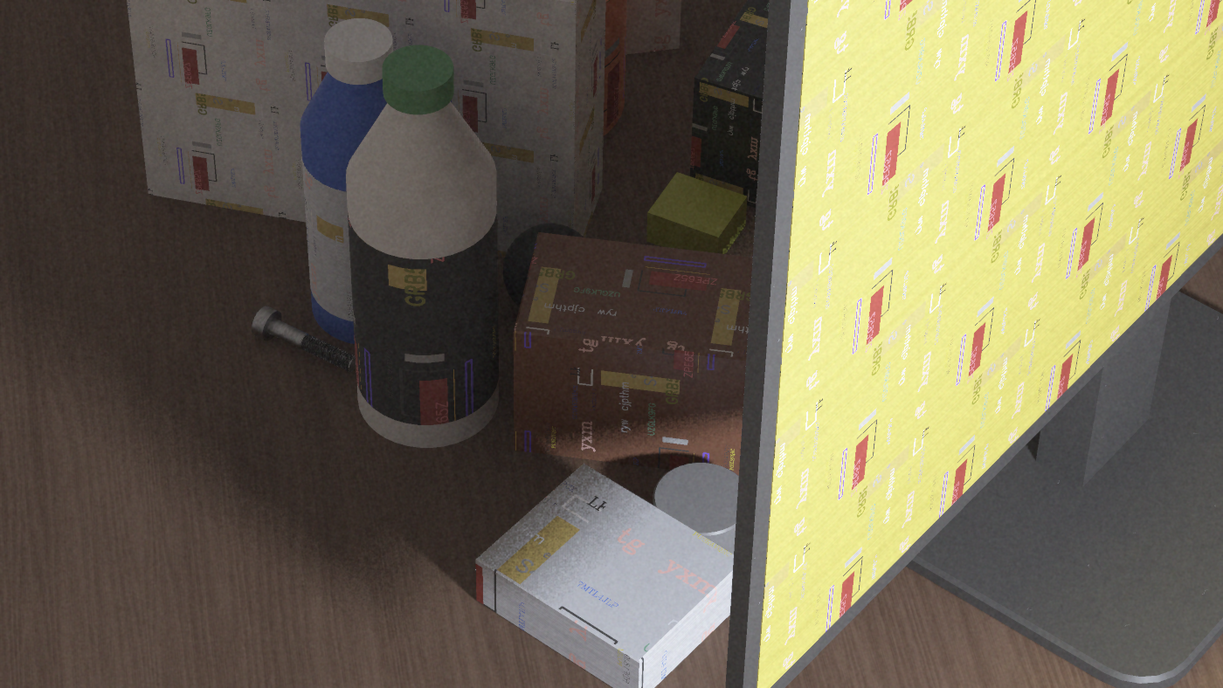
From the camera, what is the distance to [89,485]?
149.6cm

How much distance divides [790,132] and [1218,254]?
23.94 inches

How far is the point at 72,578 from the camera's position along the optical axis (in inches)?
57.37

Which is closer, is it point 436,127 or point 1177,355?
point 436,127

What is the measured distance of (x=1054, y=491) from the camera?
1489 millimetres

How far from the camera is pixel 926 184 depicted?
1162mm

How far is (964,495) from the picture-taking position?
1.343 meters

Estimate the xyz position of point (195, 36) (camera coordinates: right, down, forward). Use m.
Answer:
(-0.193, -0.143, 1.550)

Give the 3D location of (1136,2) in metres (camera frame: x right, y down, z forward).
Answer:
(0.195, -0.127, 1.240)

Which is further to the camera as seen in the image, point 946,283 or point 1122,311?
point 1122,311

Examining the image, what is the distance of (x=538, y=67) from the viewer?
151.4 centimetres

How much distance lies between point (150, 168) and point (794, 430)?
0.546m

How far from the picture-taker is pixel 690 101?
1.688 meters

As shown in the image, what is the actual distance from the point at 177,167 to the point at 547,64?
0.694 feet

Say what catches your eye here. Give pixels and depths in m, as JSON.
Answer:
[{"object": "box", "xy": [632, 354], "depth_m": 1.459}, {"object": "block", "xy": [696, 216], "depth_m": 1.600}]

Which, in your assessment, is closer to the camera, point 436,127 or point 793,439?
point 793,439

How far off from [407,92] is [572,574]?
0.218 metres

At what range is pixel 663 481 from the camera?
1475mm
